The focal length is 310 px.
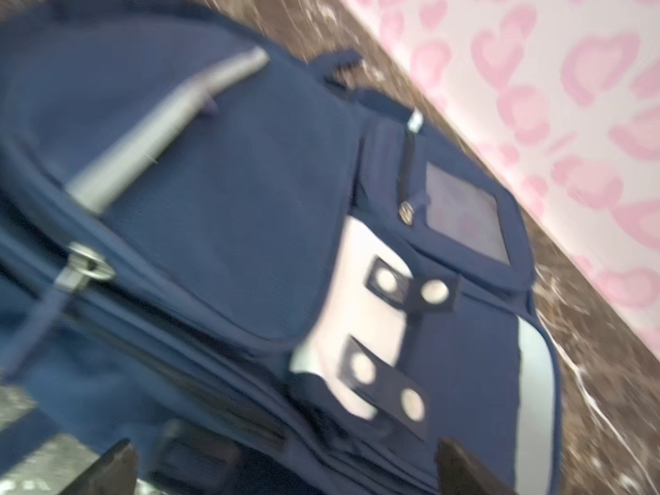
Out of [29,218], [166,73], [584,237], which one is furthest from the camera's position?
[584,237]

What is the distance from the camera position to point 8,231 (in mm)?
95

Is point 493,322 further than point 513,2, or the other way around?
point 513,2

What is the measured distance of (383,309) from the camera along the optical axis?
0.20 metres

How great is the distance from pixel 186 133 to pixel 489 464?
241mm

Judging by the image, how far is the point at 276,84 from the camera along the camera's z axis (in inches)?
8.51

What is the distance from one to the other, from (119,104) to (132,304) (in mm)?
83

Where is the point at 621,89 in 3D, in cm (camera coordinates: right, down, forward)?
(30.0, -15.4, 37.8)

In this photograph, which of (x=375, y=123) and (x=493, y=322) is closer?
(x=493, y=322)

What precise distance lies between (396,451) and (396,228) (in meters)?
0.13

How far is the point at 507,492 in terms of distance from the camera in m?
0.07

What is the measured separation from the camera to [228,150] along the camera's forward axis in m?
0.16

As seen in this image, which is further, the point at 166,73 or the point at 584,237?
the point at 584,237

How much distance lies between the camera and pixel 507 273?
277mm

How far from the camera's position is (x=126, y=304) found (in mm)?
111

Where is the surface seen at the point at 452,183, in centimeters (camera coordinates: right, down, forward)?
(10.8, -5.4, 30.2)

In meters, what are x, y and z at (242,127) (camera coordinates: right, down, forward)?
(-0.052, -0.066, 0.176)

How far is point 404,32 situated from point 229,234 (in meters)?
0.47

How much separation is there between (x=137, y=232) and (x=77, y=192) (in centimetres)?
2.3

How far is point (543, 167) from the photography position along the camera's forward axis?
17.82 inches

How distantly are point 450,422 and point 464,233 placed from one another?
0.473 feet

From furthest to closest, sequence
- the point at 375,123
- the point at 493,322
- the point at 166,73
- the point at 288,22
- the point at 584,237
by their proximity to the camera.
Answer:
the point at 584,237 → the point at 288,22 → the point at 375,123 → the point at 493,322 → the point at 166,73

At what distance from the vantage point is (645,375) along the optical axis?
0.42 meters
